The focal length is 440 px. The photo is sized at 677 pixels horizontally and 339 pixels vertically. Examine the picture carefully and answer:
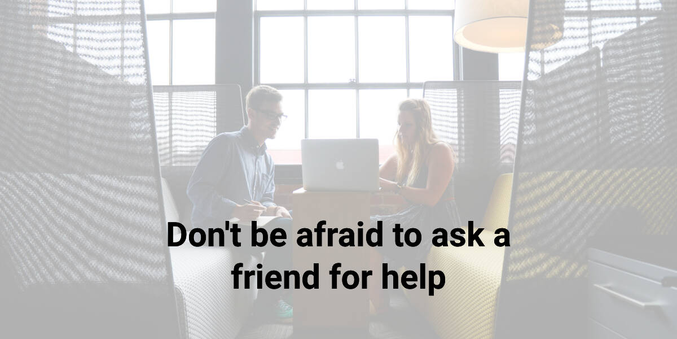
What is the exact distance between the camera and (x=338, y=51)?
10.3ft

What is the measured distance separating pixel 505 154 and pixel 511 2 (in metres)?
0.94

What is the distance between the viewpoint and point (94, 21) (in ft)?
3.29

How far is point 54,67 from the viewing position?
998mm

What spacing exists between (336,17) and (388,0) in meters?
0.39

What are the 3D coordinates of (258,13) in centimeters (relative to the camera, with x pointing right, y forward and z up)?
(-57, 312, 110)

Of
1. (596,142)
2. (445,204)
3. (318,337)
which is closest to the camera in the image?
(596,142)

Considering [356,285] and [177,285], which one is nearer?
[177,285]

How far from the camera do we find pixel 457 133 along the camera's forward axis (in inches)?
100

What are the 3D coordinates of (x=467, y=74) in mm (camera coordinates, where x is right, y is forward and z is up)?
(890, 3045, 650)

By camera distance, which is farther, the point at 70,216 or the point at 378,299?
the point at 378,299

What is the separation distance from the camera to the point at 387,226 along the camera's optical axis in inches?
85.4

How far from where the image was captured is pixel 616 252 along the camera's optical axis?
3.07 feet

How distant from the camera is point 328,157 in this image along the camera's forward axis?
191cm

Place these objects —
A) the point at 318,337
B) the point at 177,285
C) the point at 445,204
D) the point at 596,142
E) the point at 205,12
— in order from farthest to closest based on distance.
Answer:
the point at 205,12 → the point at 445,204 → the point at 318,337 → the point at 177,285 → the point at 596,142

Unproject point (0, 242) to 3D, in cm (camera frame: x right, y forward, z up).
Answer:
(-78, 102, -17)

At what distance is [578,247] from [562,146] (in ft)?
0.80

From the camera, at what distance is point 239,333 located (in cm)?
192

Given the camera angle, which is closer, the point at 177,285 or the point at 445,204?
the point at 177,285

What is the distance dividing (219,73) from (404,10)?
4.48 feet

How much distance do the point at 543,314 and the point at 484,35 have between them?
1383 mm

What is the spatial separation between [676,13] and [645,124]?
0.25 m

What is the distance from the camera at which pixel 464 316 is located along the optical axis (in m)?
1.46
